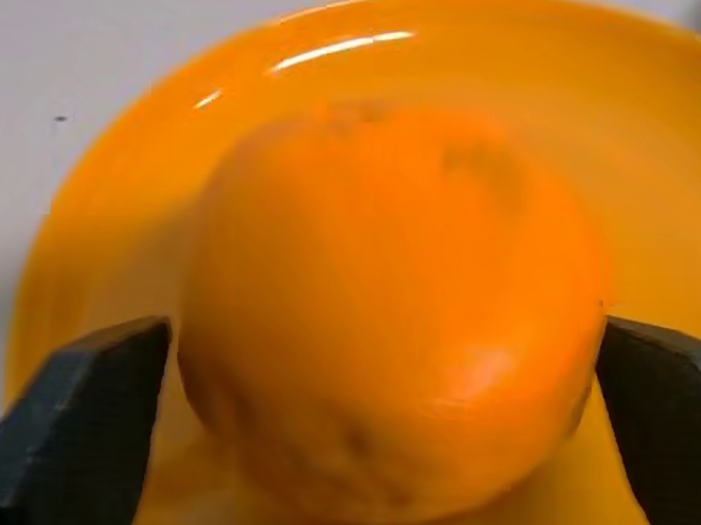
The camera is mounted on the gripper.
Input: distance from camera to the point at (193, 272)? Roughly is fine.
Output: About 9 centimetres
Input: what is distance between the point at (374, 85) and the orange fruit at (392, 312)
Roughly is fine.
Output: About 13 centimetres
Input: If you measured from the camera, how much farther would the point at (177, 140) be than the orange fruit at (392, 312)? Roughly is fine.
Output: About 10 centimetres
Input: From the camera's viewpoint, is the point at (112, 282) closer in than the point at (66, 108)? True or false?
Output: True
Input: Measure how far the point at (112, 282) and the point at (177, 140) are from each other. Roughly is fine.
Output: About 5 centimetres
Input: How far from the camera would you say the point at (337, 374) is? Roughly is fine.
Output: About 7 centimetres
